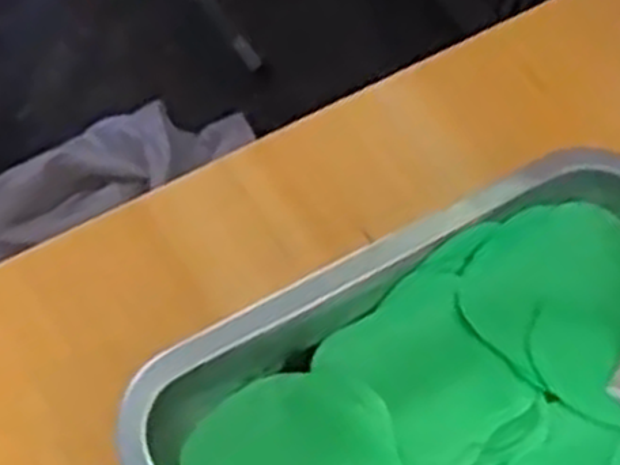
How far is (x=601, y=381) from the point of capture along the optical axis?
17.56 inches

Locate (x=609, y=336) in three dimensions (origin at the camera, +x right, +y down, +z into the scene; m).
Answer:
(0.131, 0.046, 0.458)

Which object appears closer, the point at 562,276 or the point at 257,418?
the point at 257,418

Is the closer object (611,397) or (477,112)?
(611,397)

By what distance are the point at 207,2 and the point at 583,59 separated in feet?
2.438

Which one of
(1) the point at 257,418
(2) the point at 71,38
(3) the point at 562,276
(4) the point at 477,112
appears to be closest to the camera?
(1) the point at 257,418

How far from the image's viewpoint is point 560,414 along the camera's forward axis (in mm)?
433

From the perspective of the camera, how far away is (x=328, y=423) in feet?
1.330

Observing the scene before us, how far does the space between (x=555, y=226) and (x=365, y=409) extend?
0.136m

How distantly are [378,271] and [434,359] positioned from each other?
0.143ft

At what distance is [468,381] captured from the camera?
0.431m

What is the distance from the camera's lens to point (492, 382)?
0.433 m

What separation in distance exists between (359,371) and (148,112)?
47.3cm

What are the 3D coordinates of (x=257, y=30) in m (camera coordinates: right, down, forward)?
(-0.064, -0.243, 1.281)

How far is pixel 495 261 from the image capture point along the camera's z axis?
46.4cm

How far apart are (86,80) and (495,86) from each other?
2.658 feet

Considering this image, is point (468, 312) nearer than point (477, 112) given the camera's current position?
Yes

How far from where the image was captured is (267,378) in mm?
428

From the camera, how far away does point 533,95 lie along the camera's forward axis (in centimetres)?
56.2

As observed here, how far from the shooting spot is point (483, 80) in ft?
1.820

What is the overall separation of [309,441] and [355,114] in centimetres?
18.9

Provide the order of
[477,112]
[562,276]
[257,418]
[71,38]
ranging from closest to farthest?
1. [257,418]
2. [562,276]
3. [477,112]
4. [71,38]

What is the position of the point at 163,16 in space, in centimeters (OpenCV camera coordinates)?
(-17.3, -25.3, 124.5)
